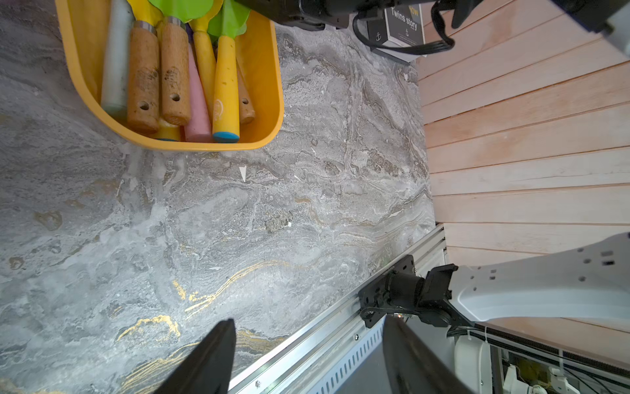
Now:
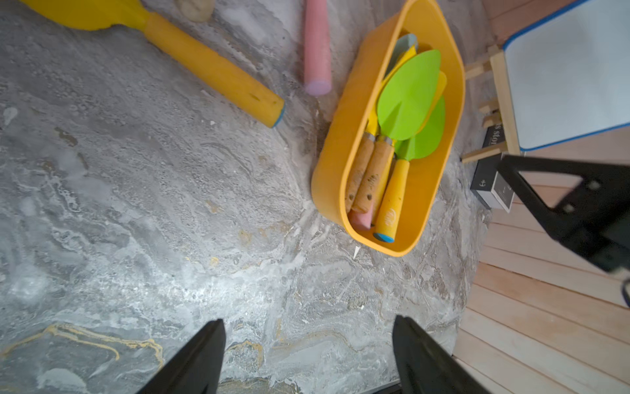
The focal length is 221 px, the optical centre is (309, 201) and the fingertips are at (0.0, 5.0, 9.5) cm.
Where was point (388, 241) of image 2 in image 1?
[235, 138]
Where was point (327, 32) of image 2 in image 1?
out of view
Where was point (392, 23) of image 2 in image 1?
out of view
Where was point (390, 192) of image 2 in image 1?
[217, 82]
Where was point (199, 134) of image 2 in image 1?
out of view
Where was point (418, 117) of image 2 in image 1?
out of view
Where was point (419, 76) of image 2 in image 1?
out of view
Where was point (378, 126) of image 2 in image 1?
[155, 8]
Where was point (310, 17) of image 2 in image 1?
out of view
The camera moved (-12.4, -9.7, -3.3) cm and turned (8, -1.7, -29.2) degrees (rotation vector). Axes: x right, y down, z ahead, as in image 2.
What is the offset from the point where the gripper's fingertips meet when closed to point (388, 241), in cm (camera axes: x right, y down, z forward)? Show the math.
Same point in image 1: (235, 138)
Lens distortion: small
Without the rotation = (235, 138) rotated by (-8, 1.7, 29.2) degrees = (275, 144)
Shift in x = 275 − 388 = -113 px
Pixels from centre = 275 − 309 = -34 px
Depth = (focal length × move right − pixels from centre × move ahead) ÷ shift = (221 × (-12.4) − (-34) × (-3.3)) ÷ (-113) = (-2740.4 − 112.2) ÷ (-113) = -2852.6 ÷ (-113) = 25.2 cm
Right of the camera ≈ 9.1 cm
Down from the camera ≈ 4.3 cm
From the fingertips = (right, down, depth) − fingertips = (9.1, 4.3, 25.2) − (0.0, 5.0, 9.5) = (9.1, -0.7, 15.7) cm
Between the fingers? no
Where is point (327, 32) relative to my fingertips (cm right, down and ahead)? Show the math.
Same point in image 1: out of view, so can't triangulate
Estimated depth ≈ 20.2 cm
Right of the camera ≈ 1.7 cm
Down from the camera ≈ -14.5 cm
From the fingertips = (right, down, depth) − fingertips = (1.7, -14.5, 20.2) − (0.0, 5.0, 9.5) = (1.7, -19.5, 10.7) cm
Between the fingers? no
